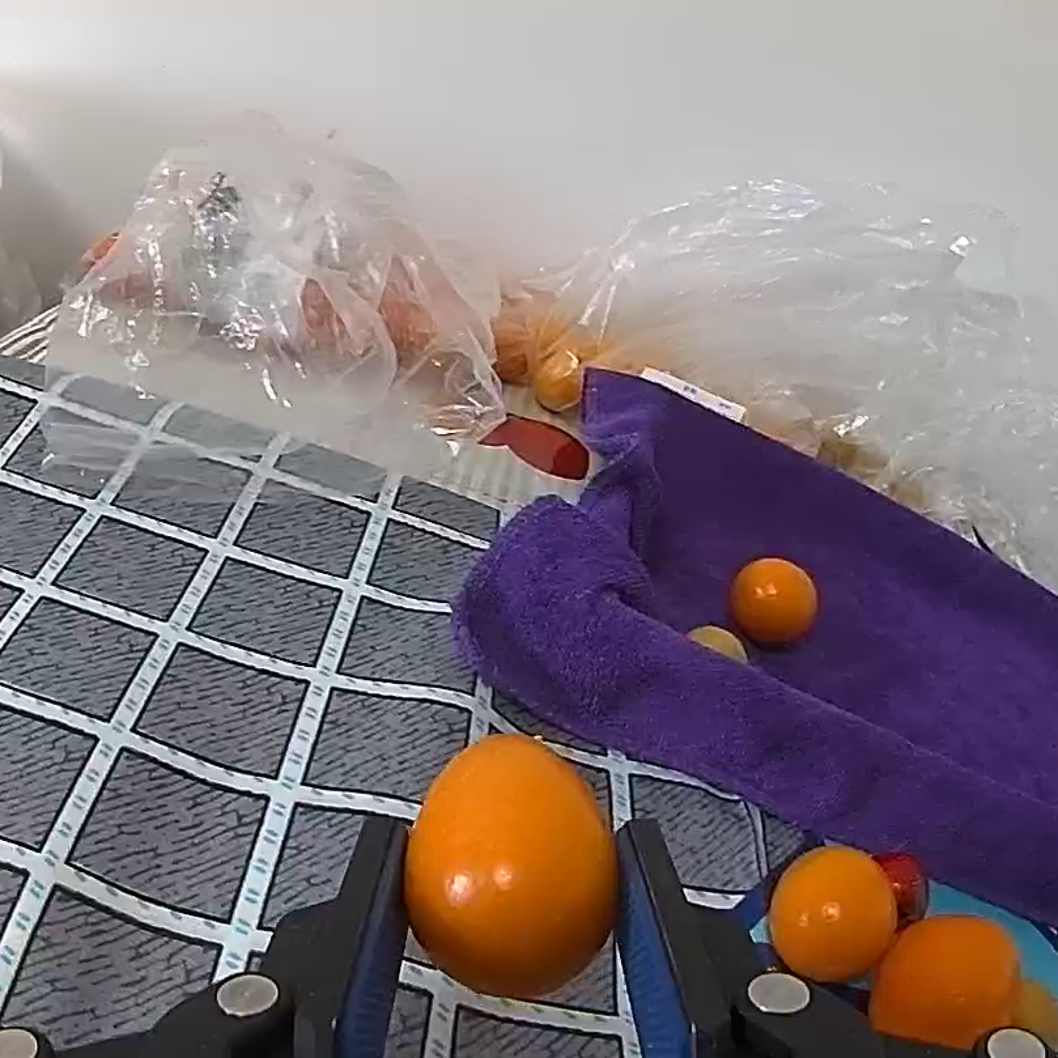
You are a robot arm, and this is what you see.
[request] A person stands in front of the camera, facing it. Which of their hands, left or right, is nearer to the purple towel located at (925, 765)?
[reply] Left
[request] Which side of the image has the purple towel located at (925, 765) in it, left or right?
[reply] Right
